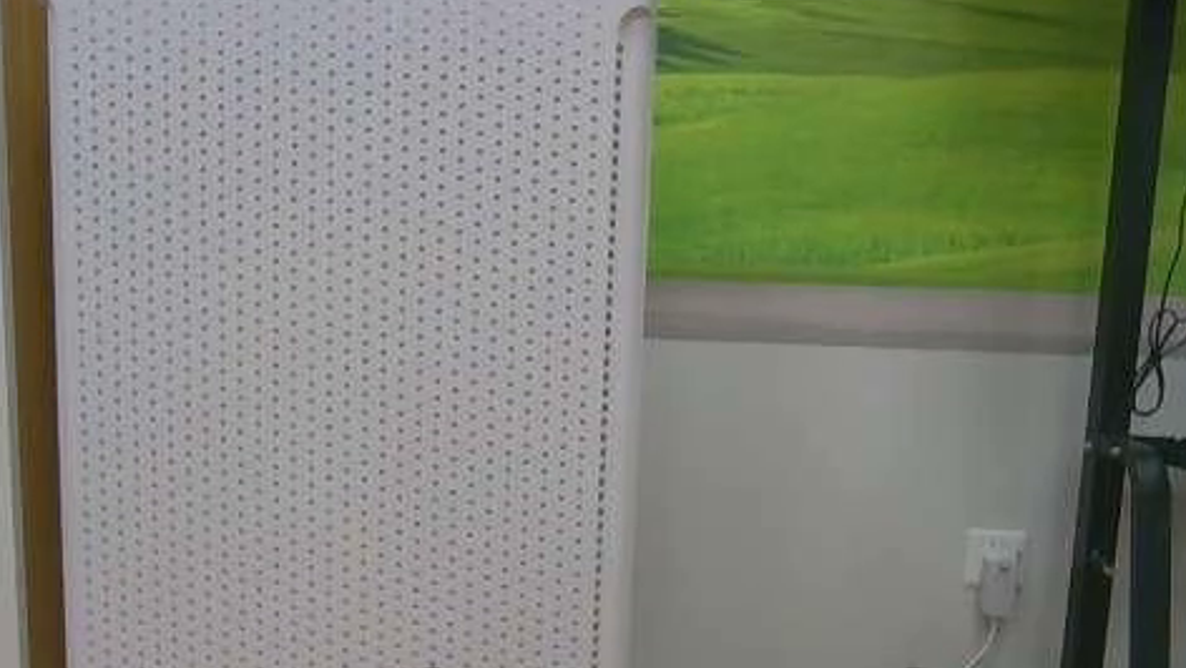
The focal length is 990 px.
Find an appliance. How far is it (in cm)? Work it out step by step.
Location: (345, 398)
Endpoints: (62, 428), (638, 439)
Span in the image = √((638 − 62)² + (439 − 428)²) = 576 px
True span ≈ 54.8 cm
Depth = focal length × true span / span in the image = 990 × 54.8 / 576 = 94.2 cm
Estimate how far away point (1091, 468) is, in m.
1.265
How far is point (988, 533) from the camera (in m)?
1.418
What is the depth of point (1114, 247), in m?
1.232
